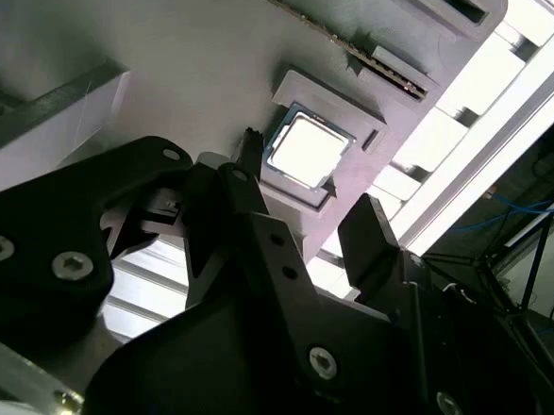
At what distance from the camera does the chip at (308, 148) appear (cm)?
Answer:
about 19.1 centimeters
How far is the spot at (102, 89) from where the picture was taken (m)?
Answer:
about 0.167 meters
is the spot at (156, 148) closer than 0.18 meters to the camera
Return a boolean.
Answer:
true
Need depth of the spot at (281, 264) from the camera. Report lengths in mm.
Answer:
about 84 millimeters
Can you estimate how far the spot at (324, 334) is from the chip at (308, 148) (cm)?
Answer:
about 13.1 centimeters
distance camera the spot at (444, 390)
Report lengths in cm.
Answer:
about 7.2 centimeters
